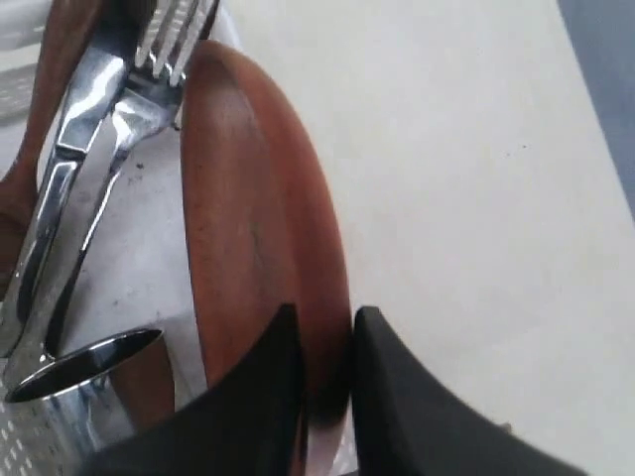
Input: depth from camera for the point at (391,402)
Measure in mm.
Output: Maybe 75 mm.
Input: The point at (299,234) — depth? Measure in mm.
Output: 101 mm, roughly.
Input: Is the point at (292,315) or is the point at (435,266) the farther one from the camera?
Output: I think the point at (435,266).
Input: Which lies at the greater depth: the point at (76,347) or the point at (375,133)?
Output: The point at (375,133) is the farther one.
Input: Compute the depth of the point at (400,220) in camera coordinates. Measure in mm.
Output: It's about 295 mm away.
